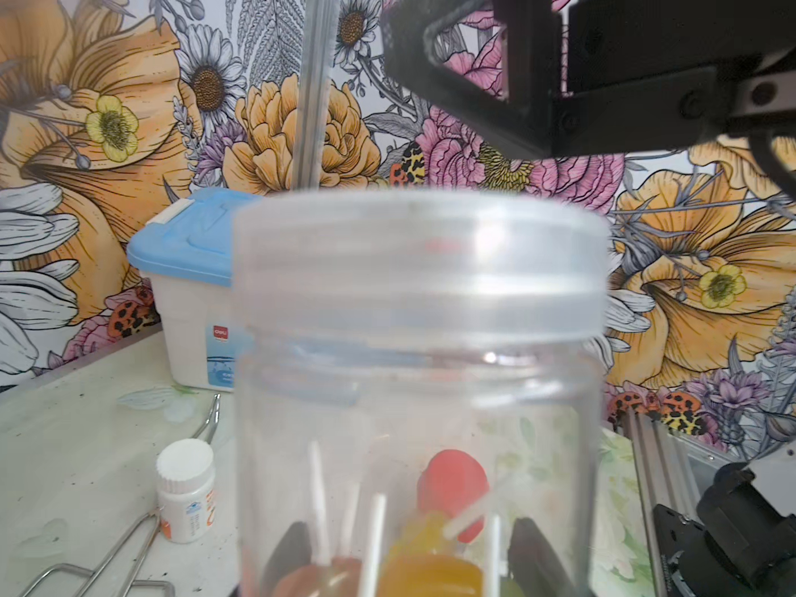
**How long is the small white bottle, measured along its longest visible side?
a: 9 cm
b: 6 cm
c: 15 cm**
a

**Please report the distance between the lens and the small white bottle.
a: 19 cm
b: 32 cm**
b

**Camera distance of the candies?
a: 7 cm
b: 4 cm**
a

